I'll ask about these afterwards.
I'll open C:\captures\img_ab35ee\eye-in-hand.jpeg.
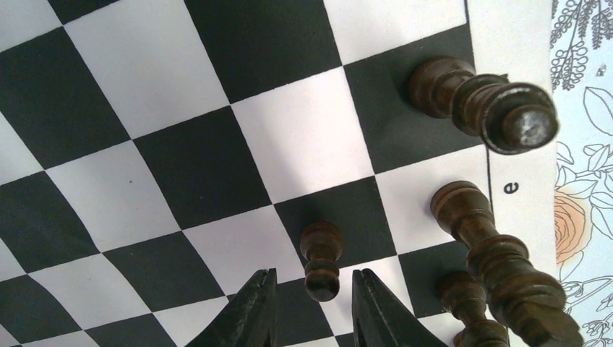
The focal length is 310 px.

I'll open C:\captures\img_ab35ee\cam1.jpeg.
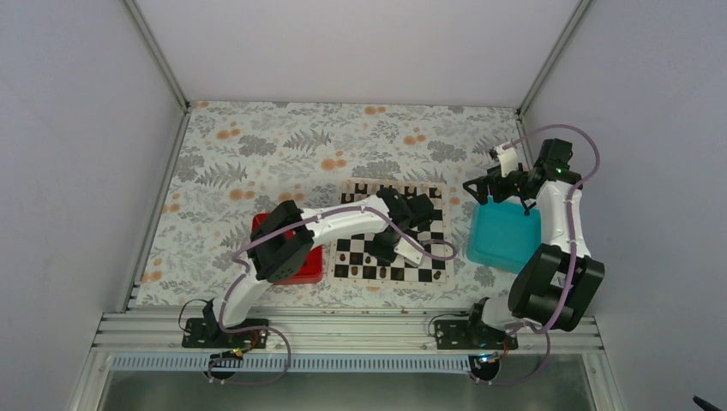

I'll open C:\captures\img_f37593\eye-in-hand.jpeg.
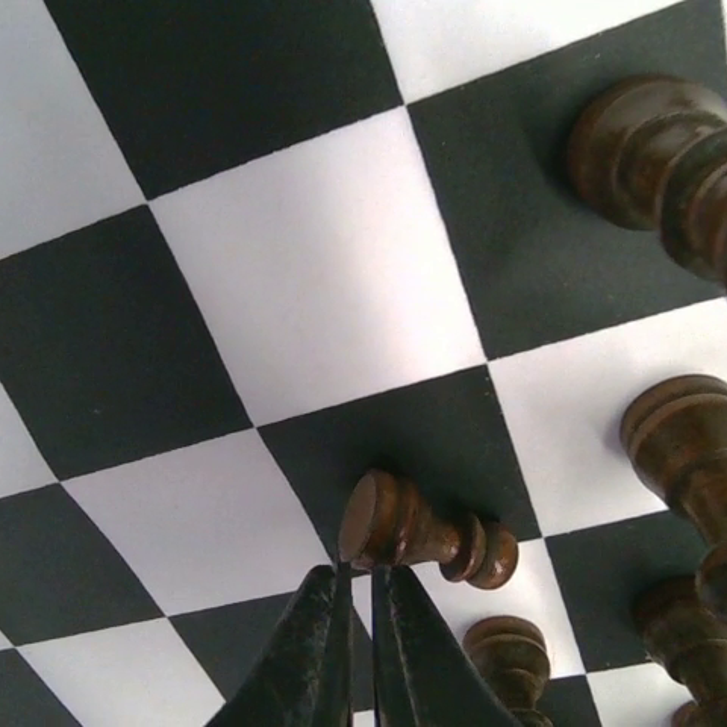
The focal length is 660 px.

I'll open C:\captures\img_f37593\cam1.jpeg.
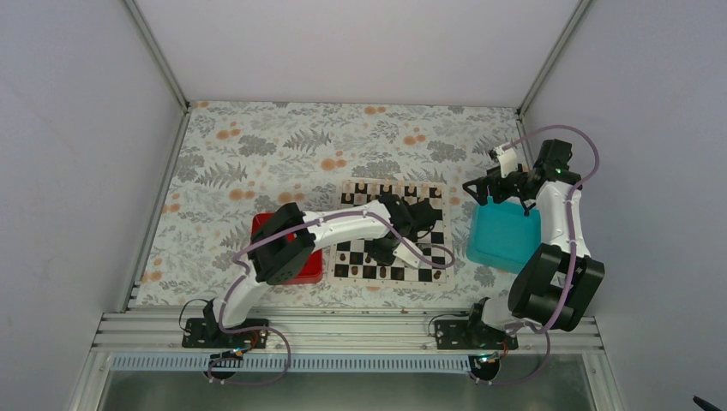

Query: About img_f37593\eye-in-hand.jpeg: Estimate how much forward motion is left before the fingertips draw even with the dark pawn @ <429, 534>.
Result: 1.1 cm
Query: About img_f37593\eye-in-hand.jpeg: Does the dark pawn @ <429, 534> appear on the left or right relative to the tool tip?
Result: right
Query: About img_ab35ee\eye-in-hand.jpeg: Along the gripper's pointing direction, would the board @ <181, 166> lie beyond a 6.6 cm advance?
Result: no
